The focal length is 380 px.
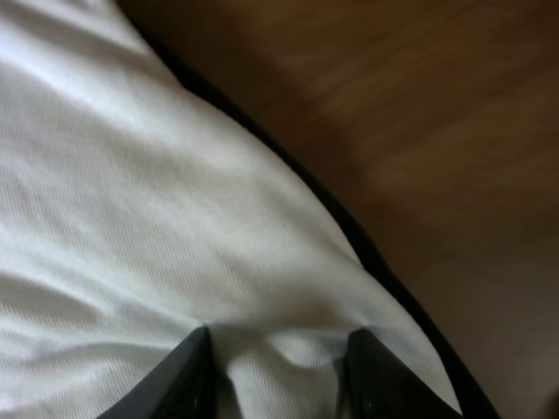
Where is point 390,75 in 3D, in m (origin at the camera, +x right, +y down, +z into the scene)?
(0.031, -0.038, 0.104)

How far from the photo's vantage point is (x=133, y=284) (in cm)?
10.4

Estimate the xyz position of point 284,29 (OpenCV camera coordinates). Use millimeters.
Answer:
(2, -52, 110)

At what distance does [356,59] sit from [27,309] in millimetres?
118

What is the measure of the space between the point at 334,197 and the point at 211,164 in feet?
0.116

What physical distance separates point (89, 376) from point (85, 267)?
31mm

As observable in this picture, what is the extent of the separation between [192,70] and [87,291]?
71 mm

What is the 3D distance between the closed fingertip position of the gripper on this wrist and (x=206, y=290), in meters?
0.026

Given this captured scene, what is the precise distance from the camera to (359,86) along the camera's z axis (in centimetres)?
10.5

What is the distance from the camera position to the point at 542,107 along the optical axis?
0.319 ft

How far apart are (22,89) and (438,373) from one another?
13.9cm

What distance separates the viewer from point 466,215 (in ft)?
0.328

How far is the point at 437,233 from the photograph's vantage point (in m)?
0.101

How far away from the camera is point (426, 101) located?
0.102 meters

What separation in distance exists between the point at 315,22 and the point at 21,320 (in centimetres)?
12.0

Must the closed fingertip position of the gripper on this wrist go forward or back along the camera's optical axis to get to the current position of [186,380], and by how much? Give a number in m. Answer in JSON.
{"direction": "back", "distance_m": 0.024}

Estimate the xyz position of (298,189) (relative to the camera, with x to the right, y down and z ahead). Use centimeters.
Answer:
(0.5, -0.6, 10.2)

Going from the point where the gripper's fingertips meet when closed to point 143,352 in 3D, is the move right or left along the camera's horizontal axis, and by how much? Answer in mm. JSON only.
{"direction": "left", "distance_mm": 40}

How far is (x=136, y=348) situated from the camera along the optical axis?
106 millimetres

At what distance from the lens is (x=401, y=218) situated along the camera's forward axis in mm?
103

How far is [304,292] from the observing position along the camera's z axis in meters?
0.099

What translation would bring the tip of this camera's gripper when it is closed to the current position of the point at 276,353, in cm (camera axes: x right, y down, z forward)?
(-0.3, 0.2, 0.1)
